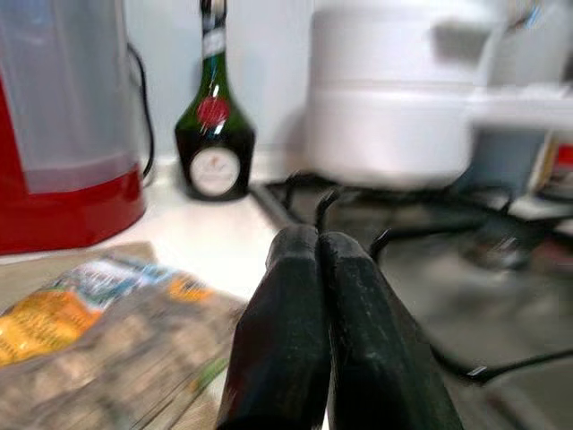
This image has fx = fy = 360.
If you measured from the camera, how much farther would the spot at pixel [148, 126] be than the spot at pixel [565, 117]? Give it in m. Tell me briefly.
The spot at pixel [148, 126] sits 0.188 meters further back.
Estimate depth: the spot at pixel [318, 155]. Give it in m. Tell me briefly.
I'd say 0.402 meters.
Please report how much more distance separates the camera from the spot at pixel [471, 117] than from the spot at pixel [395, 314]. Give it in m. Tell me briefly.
0.283 meters farther.
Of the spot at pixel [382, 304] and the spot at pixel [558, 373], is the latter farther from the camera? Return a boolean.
true
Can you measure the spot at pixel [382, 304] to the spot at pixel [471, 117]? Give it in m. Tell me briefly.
That's roughly 0.343 meters.
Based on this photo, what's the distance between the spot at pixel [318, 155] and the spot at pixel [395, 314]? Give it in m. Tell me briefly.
Around 0.350 meters.
